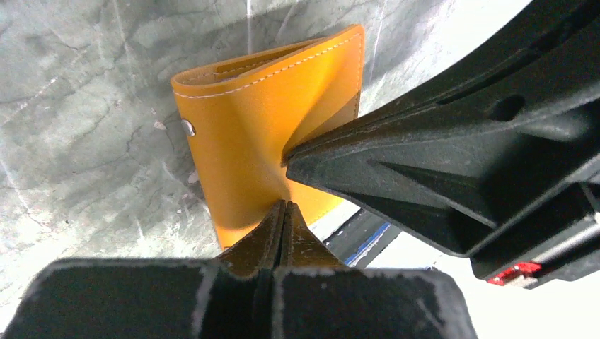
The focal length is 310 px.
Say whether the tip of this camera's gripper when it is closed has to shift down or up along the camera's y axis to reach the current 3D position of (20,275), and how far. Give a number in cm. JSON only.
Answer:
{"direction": "down", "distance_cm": 1.8}

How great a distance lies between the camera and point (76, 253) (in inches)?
4.33

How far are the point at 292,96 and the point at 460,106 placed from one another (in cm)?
5.6

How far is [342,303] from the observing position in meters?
0.031

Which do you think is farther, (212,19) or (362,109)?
(362,109)

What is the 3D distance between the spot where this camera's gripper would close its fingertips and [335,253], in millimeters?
142

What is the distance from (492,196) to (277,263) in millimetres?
84

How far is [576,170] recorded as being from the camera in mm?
81

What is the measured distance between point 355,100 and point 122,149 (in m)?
0.096

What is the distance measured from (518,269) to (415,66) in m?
0.132

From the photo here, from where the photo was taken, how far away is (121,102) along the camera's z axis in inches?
3.66

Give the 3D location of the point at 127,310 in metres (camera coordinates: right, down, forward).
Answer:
(-0.018, 0.014, 0.031)

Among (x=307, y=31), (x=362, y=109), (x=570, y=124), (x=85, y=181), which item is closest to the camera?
(x=570, y=124)

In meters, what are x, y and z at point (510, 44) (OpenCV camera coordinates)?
(0.064, -0.039, 0.092)

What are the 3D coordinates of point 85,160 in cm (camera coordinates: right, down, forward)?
(-6.7, -0.3, 9.5)

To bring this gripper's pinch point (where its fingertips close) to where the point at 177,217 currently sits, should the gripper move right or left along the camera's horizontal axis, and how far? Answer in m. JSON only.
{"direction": "left", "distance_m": 0.047}

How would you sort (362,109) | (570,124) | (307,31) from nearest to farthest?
(570,124), (307,31), (362,109)

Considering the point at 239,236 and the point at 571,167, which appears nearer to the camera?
the point at 571,167

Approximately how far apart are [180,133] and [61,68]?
0.040m

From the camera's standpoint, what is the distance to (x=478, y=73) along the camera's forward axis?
96mm

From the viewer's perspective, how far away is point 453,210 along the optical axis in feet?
0.415

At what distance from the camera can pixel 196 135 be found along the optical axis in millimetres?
106

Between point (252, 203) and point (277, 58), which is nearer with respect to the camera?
point (277, 58)

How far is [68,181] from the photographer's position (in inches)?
3.75

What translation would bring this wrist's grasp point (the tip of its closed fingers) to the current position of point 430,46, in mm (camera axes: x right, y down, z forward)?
(89, -96, 41)

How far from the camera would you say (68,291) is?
0.032 metres

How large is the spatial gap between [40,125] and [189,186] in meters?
0.055
